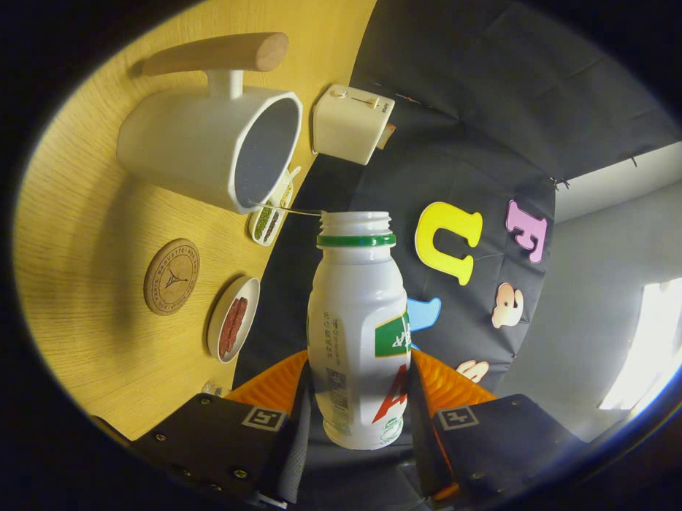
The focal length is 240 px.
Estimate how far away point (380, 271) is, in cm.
10.0
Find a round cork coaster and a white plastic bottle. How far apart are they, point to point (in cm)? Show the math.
Round cork coaster: pixel (169, 278), depth: about 16.7 cm
White plastic bottle: pixel (356, 311), depth: about 9.4 cm
Offset across the image: about 17.7 cm
Depth offset = 16.7 - 9.4 = 7.3 cm
Straight-line distance = sqrt(offset across the image^2 + depth offset^2) = sqrt(17.7^2 + 7.3^2) = 19.1 cm
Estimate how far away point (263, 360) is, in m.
0.723
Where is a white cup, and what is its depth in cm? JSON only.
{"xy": [207, 139], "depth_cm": 7.4}
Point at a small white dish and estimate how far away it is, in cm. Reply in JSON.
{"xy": [246, 282], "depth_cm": 37.1}
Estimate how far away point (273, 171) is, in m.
0.133
